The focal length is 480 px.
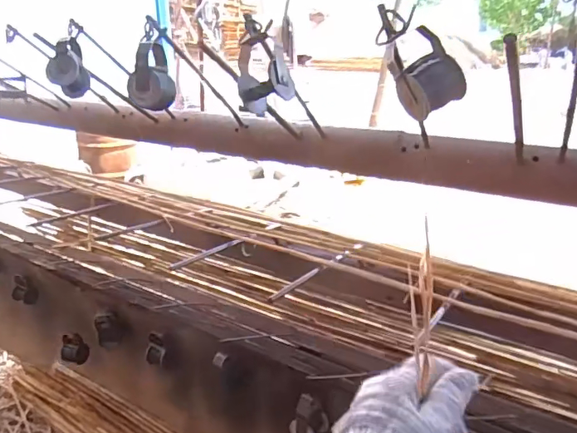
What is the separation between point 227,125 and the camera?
0.809 m

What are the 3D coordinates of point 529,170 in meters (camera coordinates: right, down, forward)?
(0.296, -0.056, 0.606)

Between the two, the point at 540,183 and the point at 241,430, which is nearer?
the point at 540,183

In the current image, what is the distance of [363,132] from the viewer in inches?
27.97

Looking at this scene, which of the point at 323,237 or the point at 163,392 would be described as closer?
the point at 323,237

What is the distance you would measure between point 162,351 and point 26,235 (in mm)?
505

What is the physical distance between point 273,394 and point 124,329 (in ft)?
1.210

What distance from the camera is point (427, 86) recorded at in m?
0.429

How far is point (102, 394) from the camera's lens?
4.587 ft

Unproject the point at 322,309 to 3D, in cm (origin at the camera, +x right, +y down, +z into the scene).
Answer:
(7.1, 19.7, 101.4)

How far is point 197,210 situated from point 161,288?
162 millimetres

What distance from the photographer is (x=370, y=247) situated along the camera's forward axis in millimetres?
711

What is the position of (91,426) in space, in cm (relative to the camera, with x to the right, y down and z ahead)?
(-59.2, 63.2, 140.4)

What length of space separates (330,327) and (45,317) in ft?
2.343

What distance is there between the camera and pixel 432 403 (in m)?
0.355

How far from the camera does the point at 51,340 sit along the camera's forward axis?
1.223 metres

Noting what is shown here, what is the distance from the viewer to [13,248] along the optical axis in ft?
3.603

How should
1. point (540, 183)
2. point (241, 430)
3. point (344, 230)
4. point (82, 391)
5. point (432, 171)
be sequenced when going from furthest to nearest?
1. point (344, 230)
2. point (82, 391)
3. point (241, 430)
4. point (432, 171)
5. point (540, 183)

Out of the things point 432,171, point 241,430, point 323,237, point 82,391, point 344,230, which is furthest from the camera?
point 344,230

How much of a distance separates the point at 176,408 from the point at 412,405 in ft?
2.488

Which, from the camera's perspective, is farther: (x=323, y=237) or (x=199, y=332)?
(x=199, y=332)

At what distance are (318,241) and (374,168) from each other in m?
0.138

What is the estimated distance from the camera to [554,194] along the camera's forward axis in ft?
1.987
